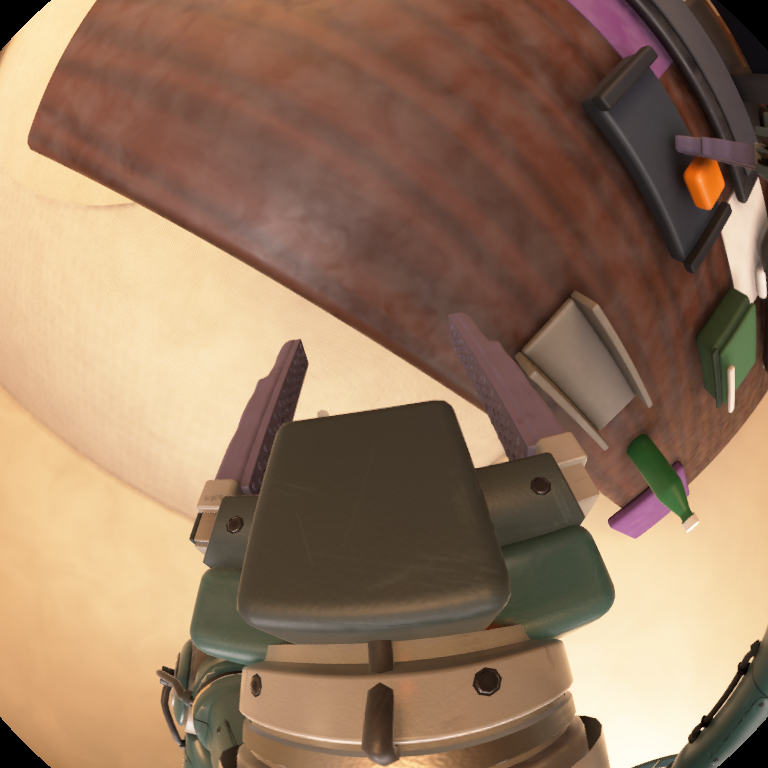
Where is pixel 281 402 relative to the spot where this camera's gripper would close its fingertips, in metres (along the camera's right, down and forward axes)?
(-0.037, 0.032, -0.047)

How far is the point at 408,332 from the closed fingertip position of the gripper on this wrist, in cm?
12.8

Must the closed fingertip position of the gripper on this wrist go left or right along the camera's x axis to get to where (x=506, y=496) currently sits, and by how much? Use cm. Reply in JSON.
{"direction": "right", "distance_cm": 2.9}

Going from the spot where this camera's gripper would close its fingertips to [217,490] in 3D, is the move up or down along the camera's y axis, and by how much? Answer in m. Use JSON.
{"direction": "down", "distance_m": 0.056}

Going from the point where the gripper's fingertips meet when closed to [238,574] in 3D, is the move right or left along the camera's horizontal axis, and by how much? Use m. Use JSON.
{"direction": "left", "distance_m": 0.025}

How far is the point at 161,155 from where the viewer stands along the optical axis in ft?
0.553

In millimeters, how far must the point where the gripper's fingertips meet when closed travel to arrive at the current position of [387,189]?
142

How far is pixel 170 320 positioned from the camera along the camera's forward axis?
1.019 meters

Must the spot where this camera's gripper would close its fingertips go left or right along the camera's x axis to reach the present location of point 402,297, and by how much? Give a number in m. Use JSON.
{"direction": "right", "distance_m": 0.021}

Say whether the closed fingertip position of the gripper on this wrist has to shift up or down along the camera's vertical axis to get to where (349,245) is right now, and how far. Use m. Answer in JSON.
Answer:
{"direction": "up", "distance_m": 0.092}

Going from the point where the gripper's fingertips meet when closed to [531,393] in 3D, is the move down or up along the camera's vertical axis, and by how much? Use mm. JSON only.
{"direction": "down", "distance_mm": 28}

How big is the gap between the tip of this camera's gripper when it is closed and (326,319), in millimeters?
959

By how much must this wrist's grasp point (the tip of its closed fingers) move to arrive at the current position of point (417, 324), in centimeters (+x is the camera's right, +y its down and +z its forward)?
(3.6, -3.2, 11.9)

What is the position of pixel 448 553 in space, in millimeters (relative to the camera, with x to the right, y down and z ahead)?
(7, 18, 29)

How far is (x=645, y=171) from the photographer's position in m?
0.163

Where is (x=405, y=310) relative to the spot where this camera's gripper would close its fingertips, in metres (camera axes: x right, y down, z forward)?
(0.024, -0.043, 0.110)

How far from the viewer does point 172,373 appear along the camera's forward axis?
115.6cm

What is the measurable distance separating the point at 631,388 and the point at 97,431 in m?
2.416

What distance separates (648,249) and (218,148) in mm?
452

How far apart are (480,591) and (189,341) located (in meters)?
1.345
